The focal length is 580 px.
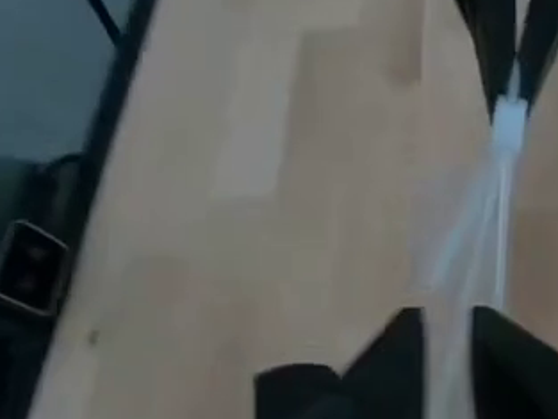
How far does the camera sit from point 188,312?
1.086 ft

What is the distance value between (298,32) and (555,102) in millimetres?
181

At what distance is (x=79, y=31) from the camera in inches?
64.69

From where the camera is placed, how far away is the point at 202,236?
1.156 feet

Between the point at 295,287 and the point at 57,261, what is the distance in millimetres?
135

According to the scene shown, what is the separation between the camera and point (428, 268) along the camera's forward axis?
0.988 feet

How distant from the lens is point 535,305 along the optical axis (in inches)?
10.79

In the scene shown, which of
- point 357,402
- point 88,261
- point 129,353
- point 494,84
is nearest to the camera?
point 357,402

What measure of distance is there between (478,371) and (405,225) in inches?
9.14

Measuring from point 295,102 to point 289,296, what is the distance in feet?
0.435

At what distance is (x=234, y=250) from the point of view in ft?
1.120

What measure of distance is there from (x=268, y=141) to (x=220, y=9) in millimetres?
130

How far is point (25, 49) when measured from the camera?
5.467 ft

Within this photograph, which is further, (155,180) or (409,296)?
(155,180)

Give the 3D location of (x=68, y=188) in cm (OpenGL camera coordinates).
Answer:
(-12.7, 1.3, -39.0)

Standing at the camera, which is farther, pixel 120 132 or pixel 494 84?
pixel 120 132

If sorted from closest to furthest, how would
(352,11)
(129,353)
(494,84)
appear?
(494,84)
(129,353)
(352,11)

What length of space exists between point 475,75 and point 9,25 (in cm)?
165.8

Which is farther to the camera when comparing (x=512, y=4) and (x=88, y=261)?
(x=88, y=261)

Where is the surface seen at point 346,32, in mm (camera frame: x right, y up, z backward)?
(48, 120, -399)

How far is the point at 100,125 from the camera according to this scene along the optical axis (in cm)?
41.7

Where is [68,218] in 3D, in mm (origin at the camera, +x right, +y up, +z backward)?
(-123, -6, -378)

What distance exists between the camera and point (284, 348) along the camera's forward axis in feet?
0.999
